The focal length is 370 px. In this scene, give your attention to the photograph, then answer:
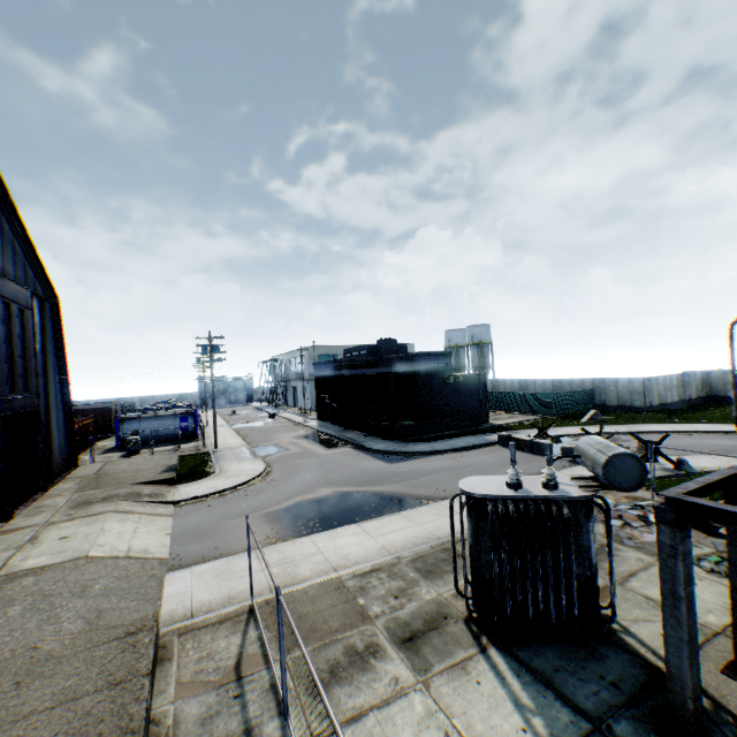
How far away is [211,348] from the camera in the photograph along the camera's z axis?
3080 centimetres

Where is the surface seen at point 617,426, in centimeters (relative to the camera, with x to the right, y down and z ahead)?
(2011, 469, 2972)

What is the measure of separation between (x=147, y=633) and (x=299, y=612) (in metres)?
3.24

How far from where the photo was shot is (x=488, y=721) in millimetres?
5957

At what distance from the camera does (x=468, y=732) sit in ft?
19.0

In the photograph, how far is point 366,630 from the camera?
8219mm

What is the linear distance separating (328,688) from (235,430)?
3918 centimetres

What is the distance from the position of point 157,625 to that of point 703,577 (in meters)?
13.2

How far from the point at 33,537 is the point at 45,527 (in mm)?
884

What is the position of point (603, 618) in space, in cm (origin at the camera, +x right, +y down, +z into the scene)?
(487, 518, 762)

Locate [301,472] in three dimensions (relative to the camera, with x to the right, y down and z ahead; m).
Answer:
(-4.12, 6.37, 22.53)

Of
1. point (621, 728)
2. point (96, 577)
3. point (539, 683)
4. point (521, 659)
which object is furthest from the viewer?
point (96, 577)

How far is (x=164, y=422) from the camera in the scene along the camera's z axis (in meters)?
36.0

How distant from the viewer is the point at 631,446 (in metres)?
23.9

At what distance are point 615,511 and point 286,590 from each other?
11948 millimetres

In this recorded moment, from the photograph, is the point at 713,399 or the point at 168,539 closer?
the point at 168,539

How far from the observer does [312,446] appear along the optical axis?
3056cm

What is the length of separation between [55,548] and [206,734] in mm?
9972

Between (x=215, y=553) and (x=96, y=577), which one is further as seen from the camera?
(x=215, y=553)

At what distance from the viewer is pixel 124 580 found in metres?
10.5

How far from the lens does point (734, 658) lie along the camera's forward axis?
6.52m

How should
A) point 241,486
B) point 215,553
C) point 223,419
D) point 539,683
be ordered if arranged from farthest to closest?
point 223,419 → point 241,486 → point 215,553 → point 539,683

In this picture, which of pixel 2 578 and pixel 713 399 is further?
pixel 713 399
